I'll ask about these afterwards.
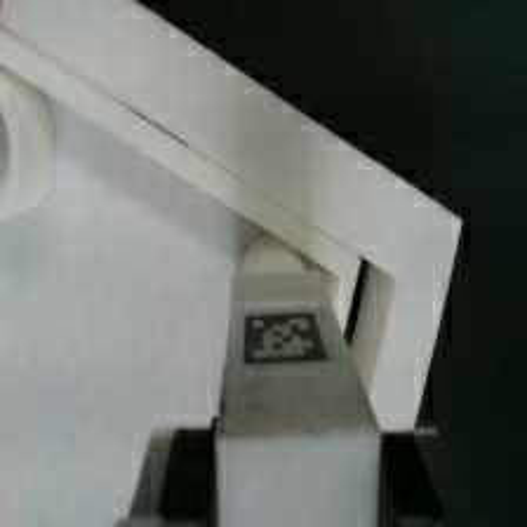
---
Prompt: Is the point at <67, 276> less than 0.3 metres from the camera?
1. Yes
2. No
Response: 1. Yes

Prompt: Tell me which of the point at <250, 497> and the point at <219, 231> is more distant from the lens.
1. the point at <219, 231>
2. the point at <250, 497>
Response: 1. the point at <219, 231>

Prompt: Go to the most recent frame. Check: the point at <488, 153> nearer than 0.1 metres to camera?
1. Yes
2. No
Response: 2. No

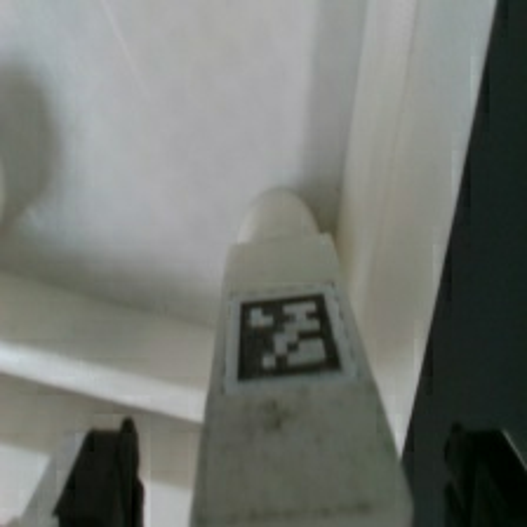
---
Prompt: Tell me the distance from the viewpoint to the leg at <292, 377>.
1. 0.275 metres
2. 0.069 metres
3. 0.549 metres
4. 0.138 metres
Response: 2. 0.069 metres

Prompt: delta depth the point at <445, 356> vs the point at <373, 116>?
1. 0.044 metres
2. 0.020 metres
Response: 1. 0.044 metres

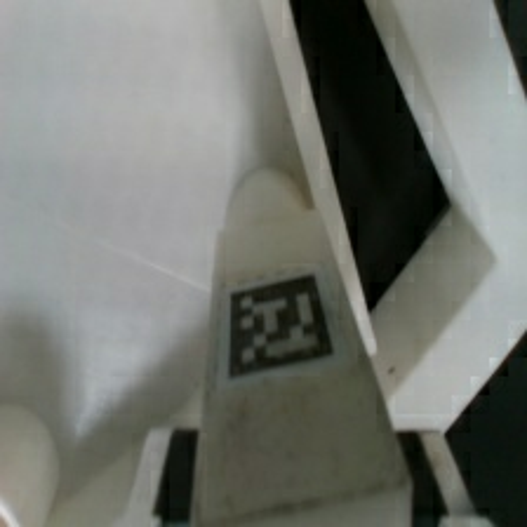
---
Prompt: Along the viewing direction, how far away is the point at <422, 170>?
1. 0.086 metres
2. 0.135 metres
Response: 2. 0.135 metres

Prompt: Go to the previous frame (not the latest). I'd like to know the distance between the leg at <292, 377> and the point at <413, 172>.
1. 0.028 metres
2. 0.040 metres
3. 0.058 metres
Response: 3. 0.058 metres

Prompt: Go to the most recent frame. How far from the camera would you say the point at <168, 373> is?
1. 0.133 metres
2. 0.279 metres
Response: 1. 0.133 metres

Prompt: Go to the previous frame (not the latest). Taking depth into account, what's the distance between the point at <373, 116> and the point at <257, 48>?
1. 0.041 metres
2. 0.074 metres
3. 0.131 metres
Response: 1. 0.041 metres

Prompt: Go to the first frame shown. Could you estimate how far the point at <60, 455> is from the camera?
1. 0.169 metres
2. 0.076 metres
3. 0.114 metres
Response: 1. 0.169 metres

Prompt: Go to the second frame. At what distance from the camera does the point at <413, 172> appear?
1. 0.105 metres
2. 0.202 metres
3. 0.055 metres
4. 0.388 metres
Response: 1. 0.105 metres

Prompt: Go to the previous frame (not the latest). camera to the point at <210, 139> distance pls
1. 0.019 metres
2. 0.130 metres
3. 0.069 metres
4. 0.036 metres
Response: 2. 0.130 metres

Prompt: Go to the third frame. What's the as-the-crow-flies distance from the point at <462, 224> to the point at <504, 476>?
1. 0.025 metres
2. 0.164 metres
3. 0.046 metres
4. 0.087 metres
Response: 4. 0.087 metres

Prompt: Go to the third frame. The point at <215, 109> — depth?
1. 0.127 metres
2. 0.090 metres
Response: 1. 0.127 metres

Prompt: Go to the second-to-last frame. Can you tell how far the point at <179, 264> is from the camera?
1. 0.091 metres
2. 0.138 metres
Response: 2. 0.138 metres

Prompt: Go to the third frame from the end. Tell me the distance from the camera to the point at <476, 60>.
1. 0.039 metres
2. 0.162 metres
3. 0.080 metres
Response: 2. 0.162 metres

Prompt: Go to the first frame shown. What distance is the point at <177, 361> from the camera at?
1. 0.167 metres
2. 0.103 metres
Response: 1. 0.167 metres

